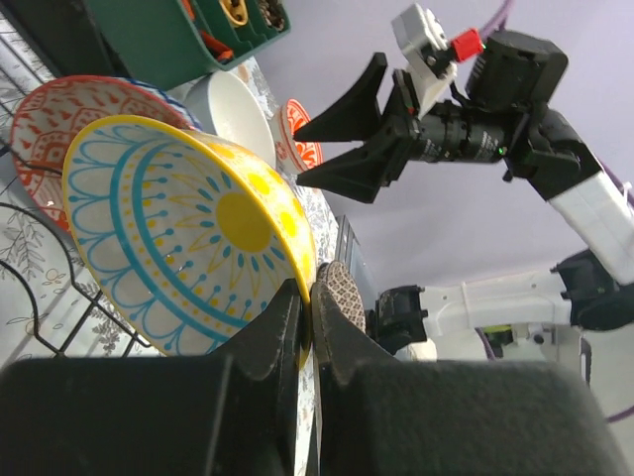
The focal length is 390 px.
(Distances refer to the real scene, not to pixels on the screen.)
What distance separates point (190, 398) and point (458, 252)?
3.018 ft

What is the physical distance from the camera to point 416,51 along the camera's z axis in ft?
0.96

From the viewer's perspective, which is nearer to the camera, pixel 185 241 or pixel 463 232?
pixel 185 241

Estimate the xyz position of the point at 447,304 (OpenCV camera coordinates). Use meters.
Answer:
(0.203, 0.093, 0.570)

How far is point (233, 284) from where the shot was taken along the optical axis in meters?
0.19

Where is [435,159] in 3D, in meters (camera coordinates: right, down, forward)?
(0.123, -0.081, 0.379)

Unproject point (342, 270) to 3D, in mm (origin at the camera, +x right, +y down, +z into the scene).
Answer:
(45, 39, 531)

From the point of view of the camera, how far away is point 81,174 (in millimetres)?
157

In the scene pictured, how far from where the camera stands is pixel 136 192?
0.17 meters

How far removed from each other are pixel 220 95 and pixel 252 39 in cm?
11.0

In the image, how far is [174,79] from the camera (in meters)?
0.34

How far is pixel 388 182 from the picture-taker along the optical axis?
38.6 cm

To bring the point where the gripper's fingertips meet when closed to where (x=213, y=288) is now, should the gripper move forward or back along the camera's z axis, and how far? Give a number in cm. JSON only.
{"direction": "forward", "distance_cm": 4.1}

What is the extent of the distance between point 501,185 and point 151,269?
744 mm

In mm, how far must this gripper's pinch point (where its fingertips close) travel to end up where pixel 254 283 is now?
43

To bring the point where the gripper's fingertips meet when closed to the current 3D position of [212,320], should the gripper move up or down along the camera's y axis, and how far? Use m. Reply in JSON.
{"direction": "down", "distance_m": 0.021}

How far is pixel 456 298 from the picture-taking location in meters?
0.57

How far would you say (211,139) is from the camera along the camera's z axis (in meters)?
0.13

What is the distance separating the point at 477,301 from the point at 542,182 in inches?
8.88

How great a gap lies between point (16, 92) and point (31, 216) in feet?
0.27

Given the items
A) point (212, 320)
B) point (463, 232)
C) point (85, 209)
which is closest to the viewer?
point (85, 209)

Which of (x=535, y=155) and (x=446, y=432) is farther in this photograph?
(x=535, y=155)

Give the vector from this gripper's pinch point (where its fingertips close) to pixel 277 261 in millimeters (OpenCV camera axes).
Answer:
(-13, -9, 26)

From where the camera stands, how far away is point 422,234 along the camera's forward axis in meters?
0.87

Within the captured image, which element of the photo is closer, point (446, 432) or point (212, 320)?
point (446, 432)

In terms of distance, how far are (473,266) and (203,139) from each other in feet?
2.91

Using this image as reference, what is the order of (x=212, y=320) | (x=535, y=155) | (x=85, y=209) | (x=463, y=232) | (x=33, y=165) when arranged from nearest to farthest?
(x=85, y=209), (x=212, y=320), (x=33, y=165), (x=535, y=155), (x=463, y=232)
